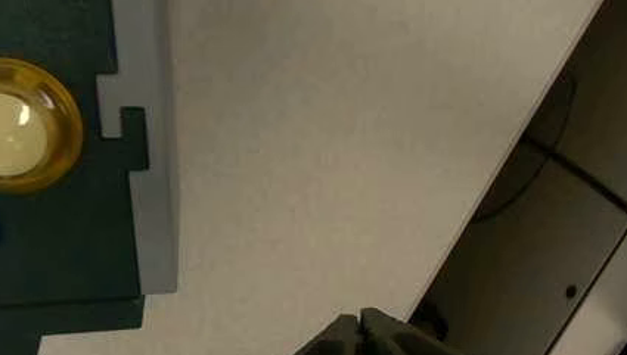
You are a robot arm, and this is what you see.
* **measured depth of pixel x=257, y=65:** 25.3 cm
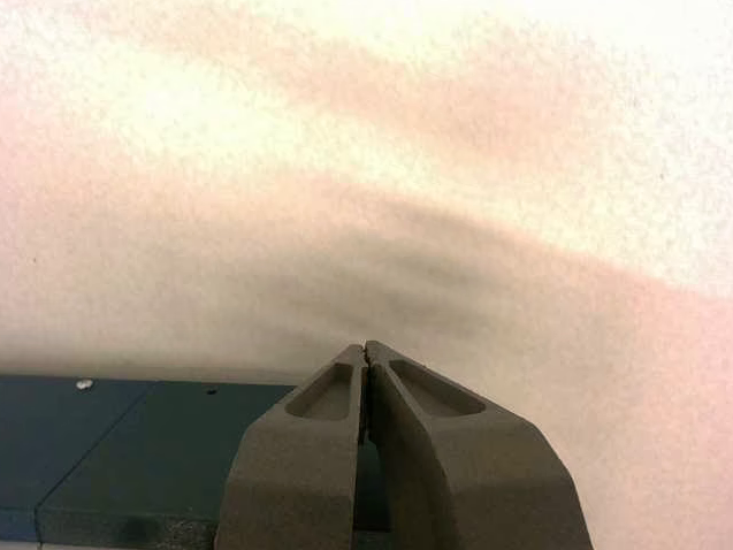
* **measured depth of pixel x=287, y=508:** 6.9 cm
